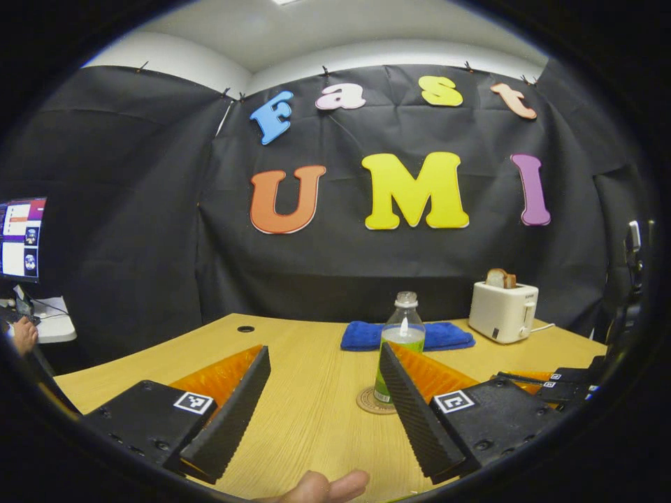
**Question:** Along the viewing direction, how far away is the coaster at (370, 403), in centimeters?
**Answer:** 24.5

**Question:** i need the depth for pixel (293, 267)
Give it in centimeters.
**Answer:** 70.9

**Question:** How far is it from the desk at (310, 419) over to the coaster at (370, 403), in centimeters?
**Answer:** 8.8

**Question:** Pixel (313, 270) or the desk at (310, 419): which one is farther away from the camera?
**Answer:** pixel (313, 270)

**Question:** Judging from the image, how far is pixel (407, 330) from pixel (313, 270), in centimeters?
**Answer:** 47.3

**Question:** Let me check the distance from pixel (288, 318) to pixel (391, 186). Give it in centimeters.
**Answer:** 60.6

**Question:** Compute the depth of pixel (407, 330) in camera coordinates. Give it in centimeters.
**Answer:** 25.2

**Question:** Distance of pixel (288, 318) from camera < 140 centimetres? True or false?
**Answer:** true

